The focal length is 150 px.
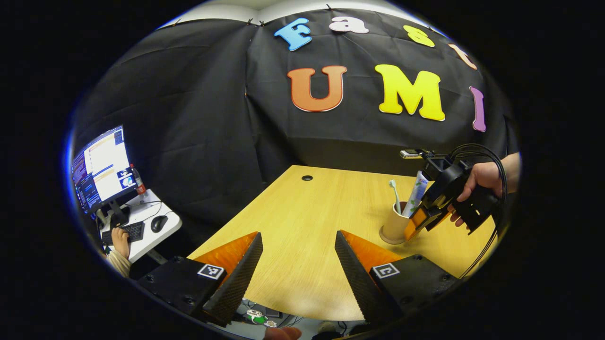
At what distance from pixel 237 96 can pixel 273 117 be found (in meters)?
0.237

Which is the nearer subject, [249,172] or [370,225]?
[370,225]

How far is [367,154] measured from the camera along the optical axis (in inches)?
25.70

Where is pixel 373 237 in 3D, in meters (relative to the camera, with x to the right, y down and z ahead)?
(0.186, 0.186, 0.325)

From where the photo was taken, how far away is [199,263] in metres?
0.065

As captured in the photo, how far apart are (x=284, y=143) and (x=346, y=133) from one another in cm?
31.9

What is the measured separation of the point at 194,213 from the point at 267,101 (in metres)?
0.770

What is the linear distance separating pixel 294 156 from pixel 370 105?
1.568 feet

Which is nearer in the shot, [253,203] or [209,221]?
[253,203]

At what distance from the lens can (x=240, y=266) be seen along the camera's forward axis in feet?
0.267

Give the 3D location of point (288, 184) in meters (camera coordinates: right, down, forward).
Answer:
(-0.053, 0.048, 0.613)

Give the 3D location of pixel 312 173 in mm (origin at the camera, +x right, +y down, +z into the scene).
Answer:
(52, -5, 700)

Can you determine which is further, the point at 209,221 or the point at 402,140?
the point at 209,221

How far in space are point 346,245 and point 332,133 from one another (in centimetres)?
63.4

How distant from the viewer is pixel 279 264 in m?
0.276

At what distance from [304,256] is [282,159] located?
60.4 centimetres

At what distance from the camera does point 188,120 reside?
0.494m

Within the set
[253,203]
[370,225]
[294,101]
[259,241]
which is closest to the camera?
[259,241]

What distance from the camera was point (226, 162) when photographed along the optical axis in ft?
2.293

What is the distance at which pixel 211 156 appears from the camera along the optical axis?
0.633 metres

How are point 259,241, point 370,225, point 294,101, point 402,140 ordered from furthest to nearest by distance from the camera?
point 294,101
point 402,140
point 370,225
point 259,241

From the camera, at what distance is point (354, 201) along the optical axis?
480 mm

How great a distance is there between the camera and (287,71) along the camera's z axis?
0.609 metres
